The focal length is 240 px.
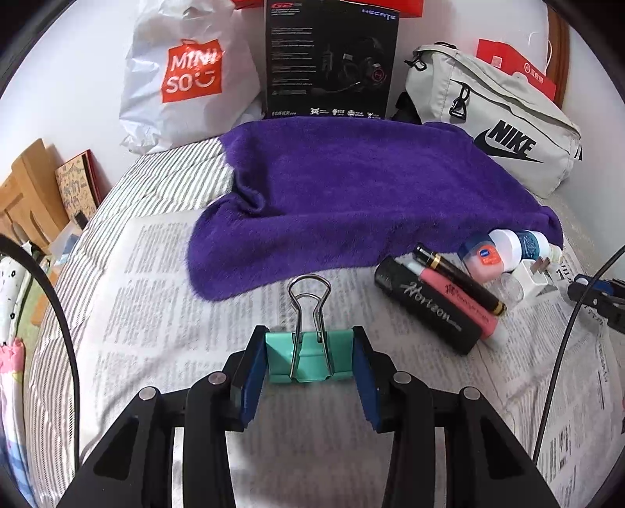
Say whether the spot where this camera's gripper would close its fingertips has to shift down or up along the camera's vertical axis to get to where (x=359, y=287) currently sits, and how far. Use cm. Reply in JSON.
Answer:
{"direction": "up", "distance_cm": 2.5}

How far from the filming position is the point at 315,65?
271mm

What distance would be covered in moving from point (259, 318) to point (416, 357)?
92 millimetres

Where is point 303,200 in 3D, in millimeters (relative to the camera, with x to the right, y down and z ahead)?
(-4, -59, 195)

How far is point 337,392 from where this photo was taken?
10.7 centimetres

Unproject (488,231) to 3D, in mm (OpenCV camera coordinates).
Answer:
(146, -33, 153)

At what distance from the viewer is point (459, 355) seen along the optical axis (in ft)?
0.39

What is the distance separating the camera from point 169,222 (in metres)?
0.18

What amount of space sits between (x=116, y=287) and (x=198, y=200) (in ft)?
0.37

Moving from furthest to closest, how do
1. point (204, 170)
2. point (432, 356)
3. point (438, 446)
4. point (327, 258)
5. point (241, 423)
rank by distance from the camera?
point (204, 170), point (327, 258), point (432, 356), point (438, 446), point (241, 423)

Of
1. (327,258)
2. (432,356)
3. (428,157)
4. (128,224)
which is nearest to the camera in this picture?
(432,356)

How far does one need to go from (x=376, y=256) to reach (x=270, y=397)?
106mm

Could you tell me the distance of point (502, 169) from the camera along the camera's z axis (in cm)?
22.2

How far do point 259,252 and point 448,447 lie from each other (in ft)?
0.42

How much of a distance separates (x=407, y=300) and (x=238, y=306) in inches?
3.96

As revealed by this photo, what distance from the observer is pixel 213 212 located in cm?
13.4

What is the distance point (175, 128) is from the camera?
263mm

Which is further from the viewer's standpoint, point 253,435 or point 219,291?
point 219,291

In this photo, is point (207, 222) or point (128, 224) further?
point (128, 224)

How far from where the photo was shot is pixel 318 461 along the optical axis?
0.08m

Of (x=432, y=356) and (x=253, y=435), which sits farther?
(x=432, y=356)

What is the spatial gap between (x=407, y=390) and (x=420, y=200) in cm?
18.8

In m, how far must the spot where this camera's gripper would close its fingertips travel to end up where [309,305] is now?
0.02

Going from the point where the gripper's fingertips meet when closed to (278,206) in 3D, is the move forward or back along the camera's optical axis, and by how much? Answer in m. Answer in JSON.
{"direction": "forward", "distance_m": 0.059}

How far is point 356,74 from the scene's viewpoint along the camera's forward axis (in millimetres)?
285

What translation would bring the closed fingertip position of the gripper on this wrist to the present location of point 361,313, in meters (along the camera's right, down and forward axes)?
(0.031, -0.010, 0.007)

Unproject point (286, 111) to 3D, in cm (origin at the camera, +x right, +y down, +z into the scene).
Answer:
(-3.7, -26.9, 33.6)
